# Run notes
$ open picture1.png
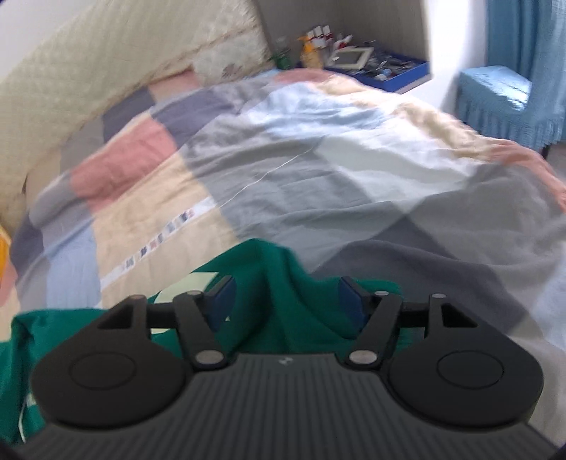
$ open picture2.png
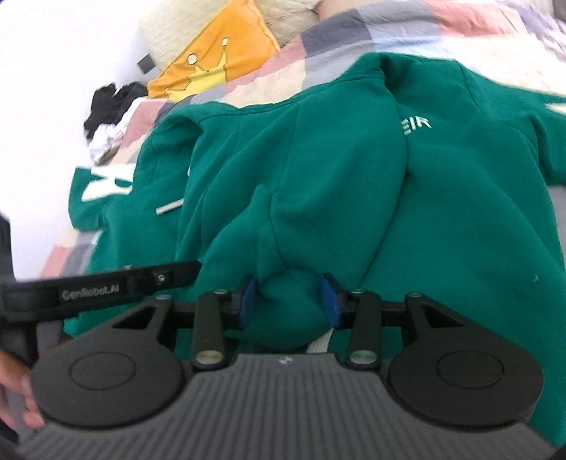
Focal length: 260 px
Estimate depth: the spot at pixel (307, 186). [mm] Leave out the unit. 191
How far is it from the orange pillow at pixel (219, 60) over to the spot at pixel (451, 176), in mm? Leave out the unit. 882
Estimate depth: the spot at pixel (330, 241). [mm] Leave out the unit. 165
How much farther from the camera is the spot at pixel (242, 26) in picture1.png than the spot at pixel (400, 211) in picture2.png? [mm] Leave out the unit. 572
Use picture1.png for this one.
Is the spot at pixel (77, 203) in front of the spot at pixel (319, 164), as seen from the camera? No
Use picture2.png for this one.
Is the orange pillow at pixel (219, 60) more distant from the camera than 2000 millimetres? No
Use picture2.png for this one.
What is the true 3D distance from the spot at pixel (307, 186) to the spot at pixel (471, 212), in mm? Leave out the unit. 117
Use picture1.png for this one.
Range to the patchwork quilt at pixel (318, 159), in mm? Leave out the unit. 368
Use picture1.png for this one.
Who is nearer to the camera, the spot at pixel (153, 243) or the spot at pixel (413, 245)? spot at pixel (413, 245)
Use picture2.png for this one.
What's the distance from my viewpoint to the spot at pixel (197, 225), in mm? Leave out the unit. 221
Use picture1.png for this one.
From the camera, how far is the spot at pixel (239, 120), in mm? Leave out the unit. 495
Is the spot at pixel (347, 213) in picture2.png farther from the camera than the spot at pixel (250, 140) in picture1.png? No
